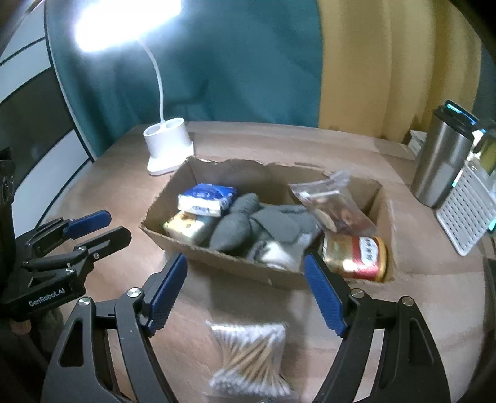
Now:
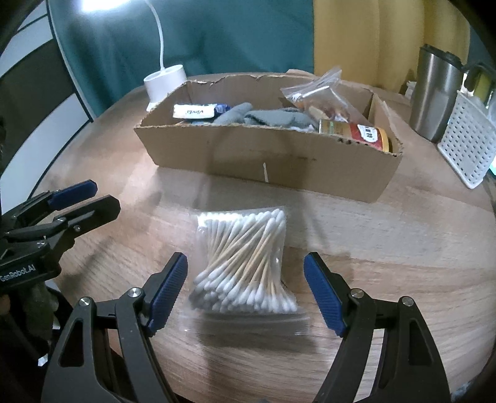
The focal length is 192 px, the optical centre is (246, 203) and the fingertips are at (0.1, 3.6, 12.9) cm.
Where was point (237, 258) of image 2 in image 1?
[247, 364]
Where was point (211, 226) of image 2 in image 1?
[225, 337]
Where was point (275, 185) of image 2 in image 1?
[278, 288]
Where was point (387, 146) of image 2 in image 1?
[384, 262]
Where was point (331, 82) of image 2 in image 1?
[341, 185]
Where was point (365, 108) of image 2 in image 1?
[369, 199]
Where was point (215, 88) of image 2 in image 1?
[220, 168]
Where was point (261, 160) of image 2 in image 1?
[265, 273]
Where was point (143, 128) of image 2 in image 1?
[150, 233]
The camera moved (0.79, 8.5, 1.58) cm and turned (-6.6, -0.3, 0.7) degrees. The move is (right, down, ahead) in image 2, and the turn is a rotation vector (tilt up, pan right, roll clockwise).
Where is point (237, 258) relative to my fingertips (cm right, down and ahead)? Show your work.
Match in image 1: (247, 364)
Lens distortion: too large to triangulate
Depth by eye ≈ 11.8 cm
Right of the camera = (x − centre x) × depth ÷ focal length = (237 − 246) × 11.8 ÷ 192 = -0.6 cm
Down from the camera = (y − centre y) × depth ÷ focal length = (258 − 203) × 11.8 ÷ 192 = 3.4 cm
From the fingertips = (right, down, depth) − fingertips = (-0.6, 3.4, 11.8) − (0.1, 3.6, 12.9) = (-0.7, -0.2, -1.1) cm
If I closed now, would that point be between the fingertips? yes
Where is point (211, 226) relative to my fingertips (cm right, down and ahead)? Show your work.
Match in image 1: (225, 337)
Lens distortion: too large to triangulate
Depth by eye ≈ 13.7 cm
Right of the camera = (x − centre x) × depth ÷ focal length = (211 − 246) × 13.7 ÷ 192 = -2.5 cm
Down from the camera = (y − centre y) × depth ÷ focal length = (226 − 203) × 13.7 ÷ 192 = 1.6 cm
From the fingertips = (right, down, depth) − fingertips = (-2.5, 1.6, 13.7) − (0.1, 3.6, 12.9) = (-2.6, -2.0, 0.8) cm
If I closed now, would that point be between the fingertips? maybe
